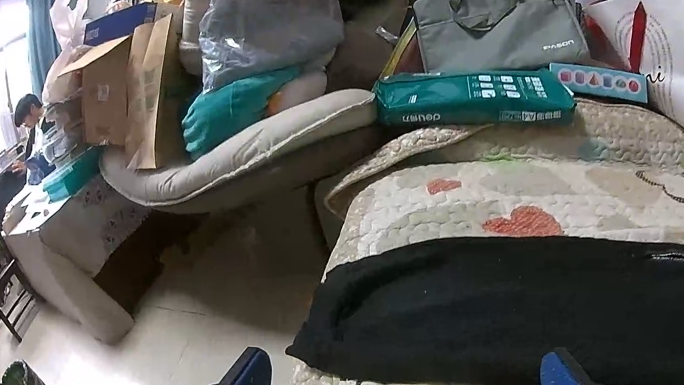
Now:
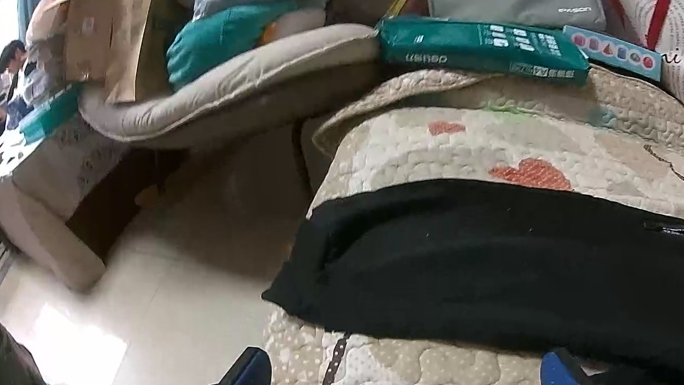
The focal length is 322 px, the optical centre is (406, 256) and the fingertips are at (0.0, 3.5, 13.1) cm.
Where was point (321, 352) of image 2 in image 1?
out of view
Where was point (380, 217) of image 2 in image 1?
[387, 277]
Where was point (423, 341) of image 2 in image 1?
[423, 384]
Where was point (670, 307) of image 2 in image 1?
[658, 332]
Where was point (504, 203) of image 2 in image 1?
[495, 254]
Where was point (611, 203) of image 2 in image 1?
[599, 240]
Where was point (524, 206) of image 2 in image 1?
[513, 256]
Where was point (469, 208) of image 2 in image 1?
[463, 262]
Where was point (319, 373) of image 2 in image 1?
out of view
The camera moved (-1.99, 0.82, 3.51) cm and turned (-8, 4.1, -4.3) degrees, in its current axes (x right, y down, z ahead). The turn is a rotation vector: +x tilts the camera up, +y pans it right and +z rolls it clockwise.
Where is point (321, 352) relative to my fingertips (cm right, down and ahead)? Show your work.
Match in image 1: out of view, so can't triangulate
Estimated depth ≈ 20.0 cm
Right of the camera ≈ -5.6 cm
Down from the camera ≈ 6.4 cm
From the fingertips = (right, down, depth) − fingertips = (-5.6, 6.4, 20.0) − (0.0, 3.5, 13.1) = (-5.6, 2.9, 6.9) cm
Is that point where the fingertips would close? no
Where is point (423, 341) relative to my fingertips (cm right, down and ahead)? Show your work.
Match in image 1: (423, 384)
Lens distortion: small
Without the rotation = (423, 384) rotated by (8, -4.1, 4.3) degrees = (392, 334)
Parallax in x = 392 − 423 = -31 px
Pixels from centre = 392 − 406 = -14 px
Depth = (focal length × move right − pixels from centre × move ahead) / parallax = (322 × (-1.99) − (-14) × 3.51) / (-31) = (-640.78 − (-49.14)) / (-31) = -591.64 / (-31) = 19.1 cm
Right of the camera ≈ 1.1 cm
Down from the camera ≈ 5.2 cm
From the fingertips = (right, down, depth) − fingertips = (1.1, 5.2, 19.1) − (0.0, 3.5, 13.1) = (1.1, 1.7, 6.0) cm
Is that point where the fingertips would close? no
